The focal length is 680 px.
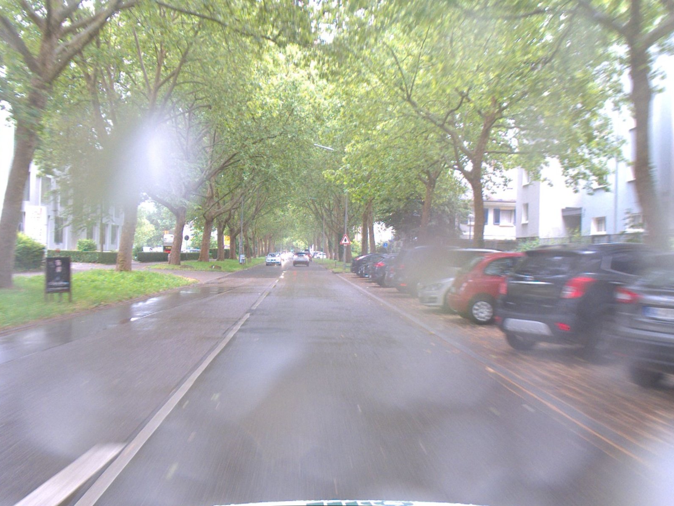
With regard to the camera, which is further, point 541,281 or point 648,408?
point 541,281

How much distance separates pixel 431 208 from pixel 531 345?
43.5m

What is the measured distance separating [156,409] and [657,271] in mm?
5321

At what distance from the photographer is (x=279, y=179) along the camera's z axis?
161 feet

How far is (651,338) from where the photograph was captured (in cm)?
714

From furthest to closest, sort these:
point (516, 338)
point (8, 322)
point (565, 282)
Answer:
1. point (8, 322)
2. point (516, 338)
3. point (565, 282)

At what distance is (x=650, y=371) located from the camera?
660 centimetres

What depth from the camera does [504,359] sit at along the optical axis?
399 inches

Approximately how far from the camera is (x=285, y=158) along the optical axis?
47262 mm

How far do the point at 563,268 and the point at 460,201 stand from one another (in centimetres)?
5372

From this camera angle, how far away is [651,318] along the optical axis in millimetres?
7179

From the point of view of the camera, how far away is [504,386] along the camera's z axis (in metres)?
8.18

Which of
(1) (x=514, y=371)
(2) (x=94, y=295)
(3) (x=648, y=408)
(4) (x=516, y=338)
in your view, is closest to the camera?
(3) (x=648, y=408)

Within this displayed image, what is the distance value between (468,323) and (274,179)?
3469cm

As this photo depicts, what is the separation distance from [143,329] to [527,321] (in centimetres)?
810

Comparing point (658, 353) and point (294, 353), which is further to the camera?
point (294, 353)

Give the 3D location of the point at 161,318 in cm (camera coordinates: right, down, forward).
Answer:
(-432, 152, 1662)

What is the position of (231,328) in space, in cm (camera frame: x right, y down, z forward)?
(-223, 152, 1433)

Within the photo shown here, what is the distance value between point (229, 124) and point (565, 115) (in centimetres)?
2117

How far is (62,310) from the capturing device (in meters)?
16.6

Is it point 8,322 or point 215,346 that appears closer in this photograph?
point 215,346

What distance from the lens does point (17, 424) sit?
21.0ft

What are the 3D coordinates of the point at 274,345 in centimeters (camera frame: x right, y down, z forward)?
(-107, 150, 1161)
